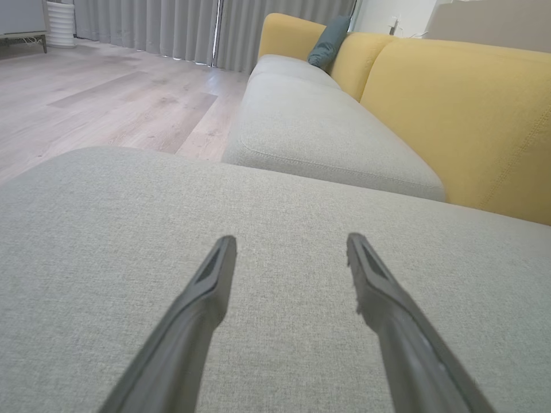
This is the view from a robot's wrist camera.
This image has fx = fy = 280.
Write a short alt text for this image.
Gripper above a grey and yellow sofa
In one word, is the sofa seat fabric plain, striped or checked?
Plain
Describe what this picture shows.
A two-finger gripper is held over the light grey seat of a sofa with yellow backrests, in a room with a pale wood-look floor and grey curtains.
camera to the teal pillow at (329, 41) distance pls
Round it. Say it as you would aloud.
Two hundred twenty-four centimetres
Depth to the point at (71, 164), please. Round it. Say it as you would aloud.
Thirty-seven centimetres
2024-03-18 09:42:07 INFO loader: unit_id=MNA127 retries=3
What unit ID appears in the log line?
The unit ID is MNA127.
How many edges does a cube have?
A cube has 12 edges.
